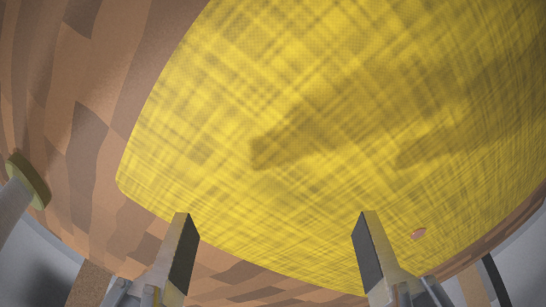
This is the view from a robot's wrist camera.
Estimate how far the coin at column 418, row 233 sits to the left or right of the gripper tips.
(1) right: 15 cm (2) left: 15 cm
(1) right: 15 cm
How far in front of the end effector tip, along its axis, is the coin at column 418, row 233?
(1) 1 cm (2) 4 cm (3) 2 cm
(2) 4 cm
Tell me how far the end effector's fingertips are from the spot at column 328, row 258.
(1) 7 cm (2) 14 cm
(2) 14 cm
Estimate the straight-line distance from the gripper tips to the spot at column 114, row 30.
(1) 14 cm (2) 4 cm (3) 7 cm
(1) 14 cm
Could you estimate how far the spot at column 224, row 120 is from the camera?
(1) 12 cm (2) 6 cm (3) 3 cm
(1) 12 cm
how far is the spot at column 224, row 120 off the gripper centerline, left or right?
(1) right: 3 cm (2) left: 3 cm
(2) left: 3 cm
